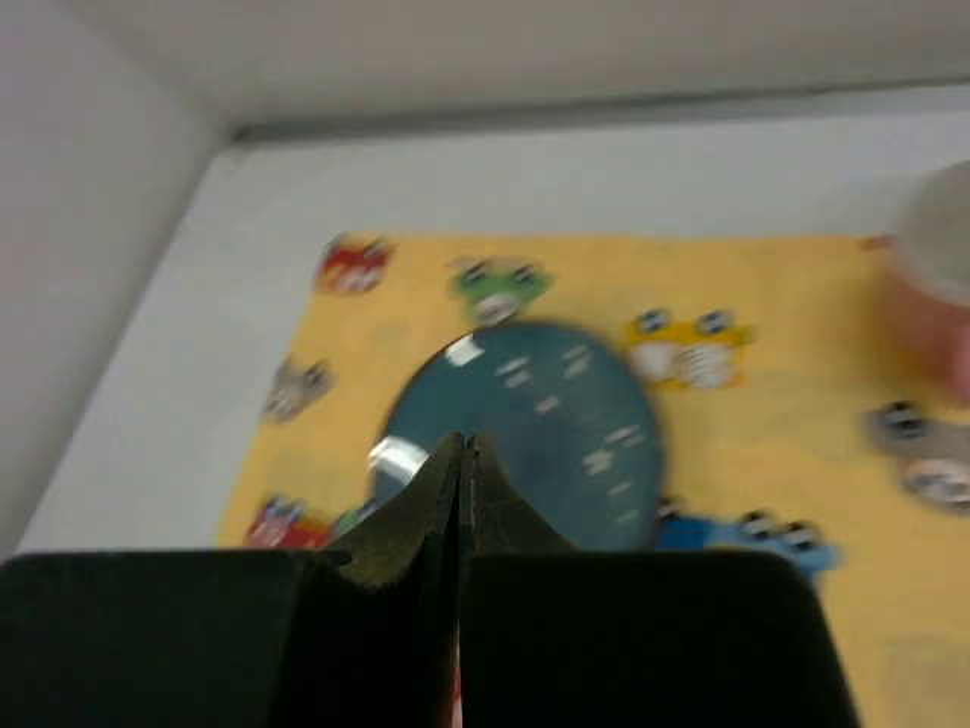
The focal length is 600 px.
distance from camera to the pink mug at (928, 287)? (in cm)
32.0cm
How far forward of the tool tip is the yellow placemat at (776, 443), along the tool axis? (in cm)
11.4cm
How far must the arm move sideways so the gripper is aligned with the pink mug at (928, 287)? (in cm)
24.4cm to the right
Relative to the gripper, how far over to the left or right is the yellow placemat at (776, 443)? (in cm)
18.0cm to the right
